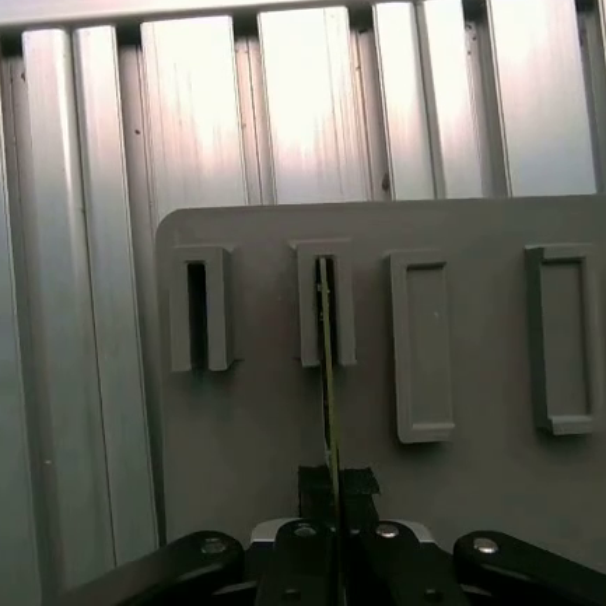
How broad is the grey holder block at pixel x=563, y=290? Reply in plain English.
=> Maybe 21 millimetres.
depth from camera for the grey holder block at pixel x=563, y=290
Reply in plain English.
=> The depth is 172 millimetres.
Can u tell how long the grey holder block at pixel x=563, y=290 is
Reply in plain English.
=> I make the grey holder block at pixel x=563, y=290 about 58 millimetres.
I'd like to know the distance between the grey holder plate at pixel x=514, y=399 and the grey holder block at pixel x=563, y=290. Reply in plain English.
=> Roughly 38 millimetres.
